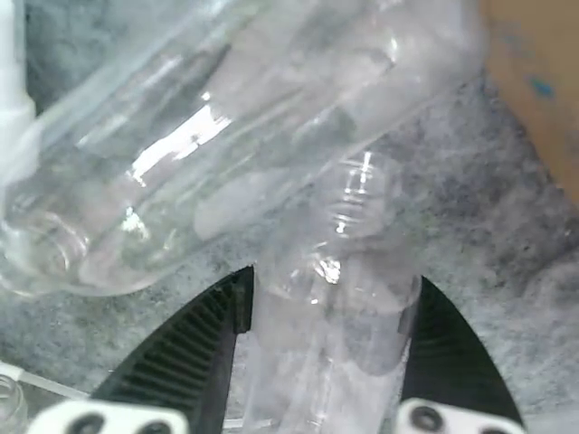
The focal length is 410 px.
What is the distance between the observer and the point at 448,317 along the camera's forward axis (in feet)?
0.352

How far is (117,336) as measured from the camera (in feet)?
0.465

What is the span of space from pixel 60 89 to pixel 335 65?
6.8 centimetres

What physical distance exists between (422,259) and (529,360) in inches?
2.43

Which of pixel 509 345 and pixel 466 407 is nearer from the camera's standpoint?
pixel 466 407

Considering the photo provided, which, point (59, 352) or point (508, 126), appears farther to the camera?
point (59, 352)

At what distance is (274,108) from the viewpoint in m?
0.100

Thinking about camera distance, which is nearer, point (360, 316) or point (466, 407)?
point (466, 407)

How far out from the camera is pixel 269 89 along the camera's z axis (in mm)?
99

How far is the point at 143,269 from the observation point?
125mm

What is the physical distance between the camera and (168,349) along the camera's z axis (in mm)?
97

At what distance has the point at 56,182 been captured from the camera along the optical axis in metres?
0.110

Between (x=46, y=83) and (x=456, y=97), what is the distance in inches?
3.98

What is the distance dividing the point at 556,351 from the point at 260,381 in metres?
0.101

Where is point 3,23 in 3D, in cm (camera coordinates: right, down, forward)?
(-6.4, -4.2, 8.8)

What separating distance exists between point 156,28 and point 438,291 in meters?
0.101

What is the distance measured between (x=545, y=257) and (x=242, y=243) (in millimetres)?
90

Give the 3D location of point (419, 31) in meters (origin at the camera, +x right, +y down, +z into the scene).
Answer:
(0.027, -0.042, 0.092)

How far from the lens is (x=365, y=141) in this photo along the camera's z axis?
105 mm

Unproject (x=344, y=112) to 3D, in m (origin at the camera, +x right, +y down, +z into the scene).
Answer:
(0.011, -0.026, 0.101)

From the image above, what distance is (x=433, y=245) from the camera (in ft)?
0.395
